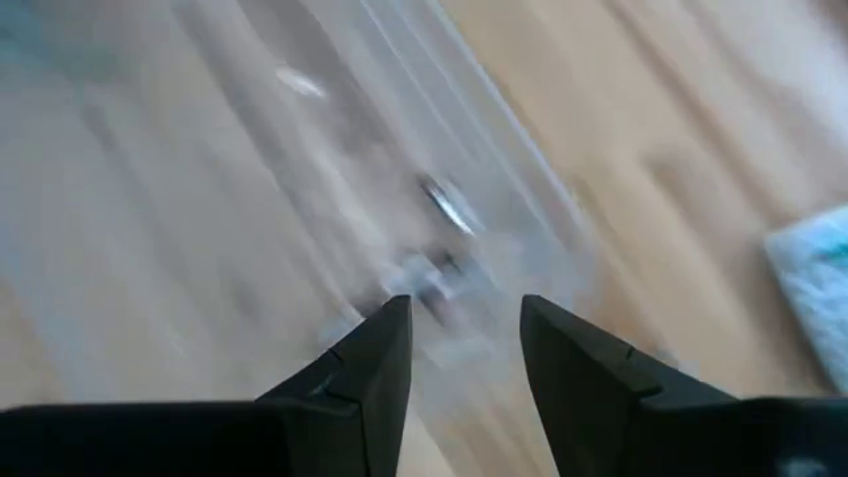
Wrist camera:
[request] How far is the bin seen at (463, 325) from the end of the gripper fingers, in inches?
[reply] 7.5 inches
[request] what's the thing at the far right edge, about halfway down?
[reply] It's a blurry, whitish object with a bit of green on it, only partly in view.
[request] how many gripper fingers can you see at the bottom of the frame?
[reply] There are two gripper fingers.
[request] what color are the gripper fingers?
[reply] They're black.
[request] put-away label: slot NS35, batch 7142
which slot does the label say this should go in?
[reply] It should go in slot NS35.
